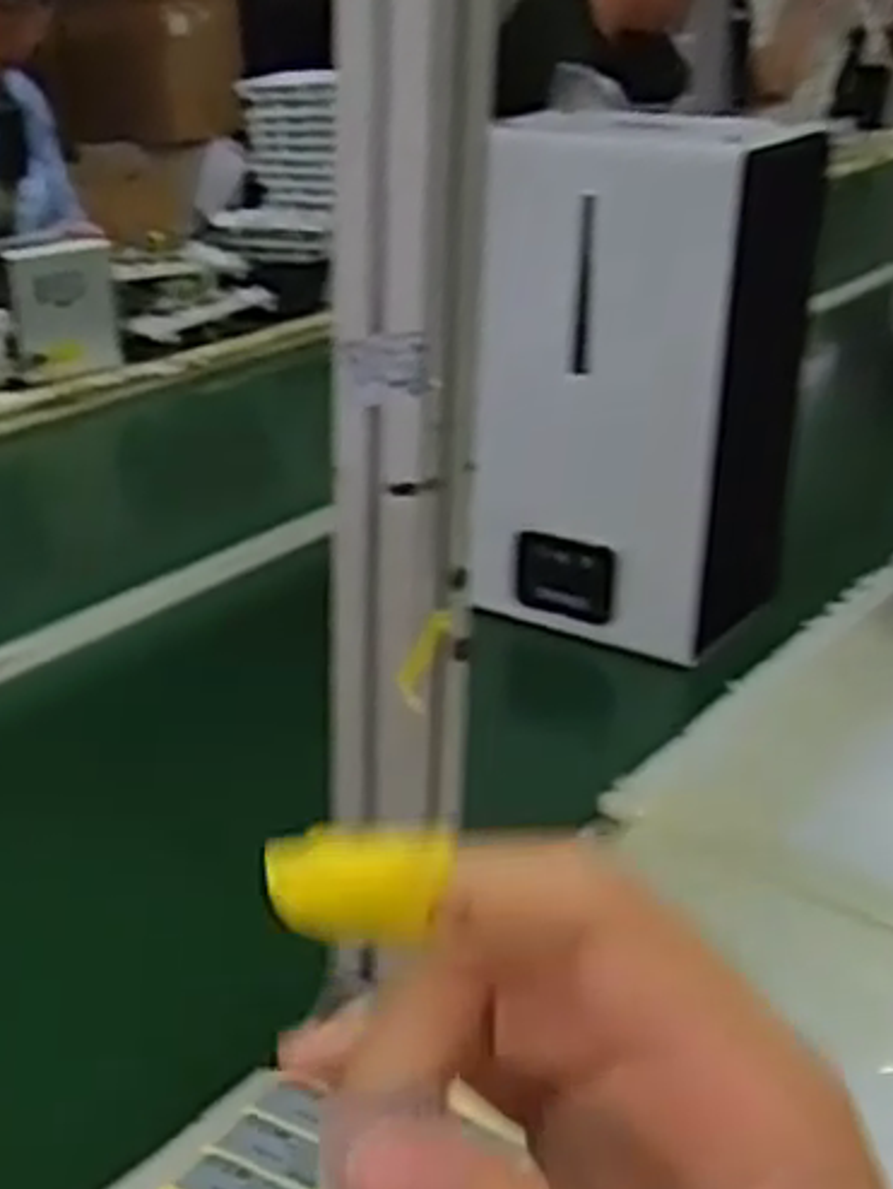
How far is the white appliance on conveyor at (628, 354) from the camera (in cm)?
104.2
